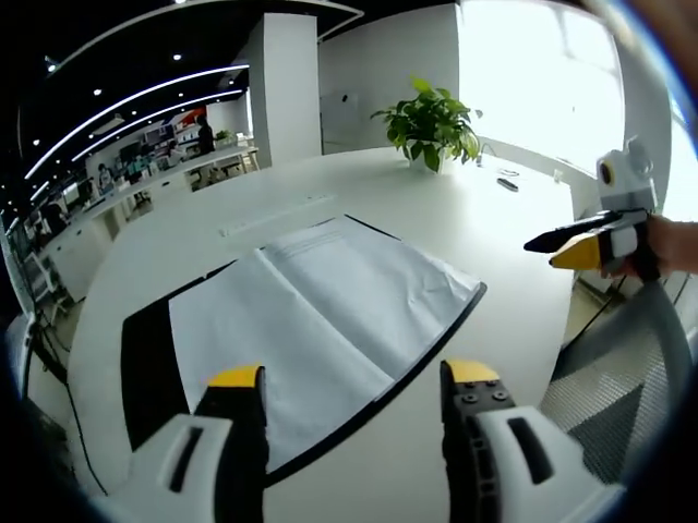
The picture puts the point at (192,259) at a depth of 37.2 cm.
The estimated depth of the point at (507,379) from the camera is 17.4 cm.
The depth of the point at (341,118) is 298.4 cm.
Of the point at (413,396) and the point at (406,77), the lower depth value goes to the point at (413,396).
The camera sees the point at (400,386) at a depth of 18.9 cm.
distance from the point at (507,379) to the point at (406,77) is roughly 306.9 cm
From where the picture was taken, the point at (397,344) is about 21.5 cm away.
